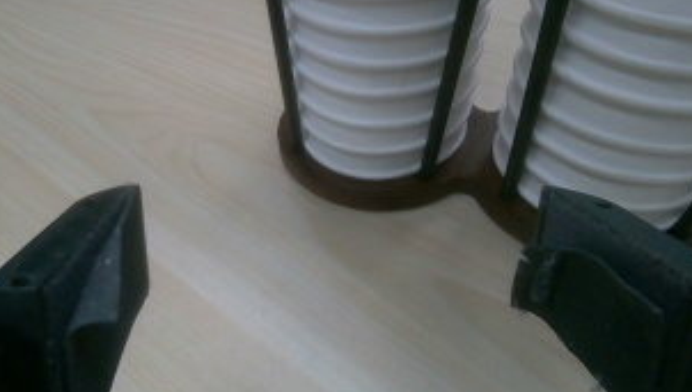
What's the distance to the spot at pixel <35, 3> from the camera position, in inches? Approximately 16.7in.
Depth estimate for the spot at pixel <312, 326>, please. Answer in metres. I'd estimate 0.200m.
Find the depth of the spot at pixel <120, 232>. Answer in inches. Somewhere near 3.1in.
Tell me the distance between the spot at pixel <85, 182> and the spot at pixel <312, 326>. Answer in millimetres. Roughly 155mm in a straight line.
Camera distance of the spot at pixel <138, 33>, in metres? Close to 0.379m.
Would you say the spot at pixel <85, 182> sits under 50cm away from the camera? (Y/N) Y
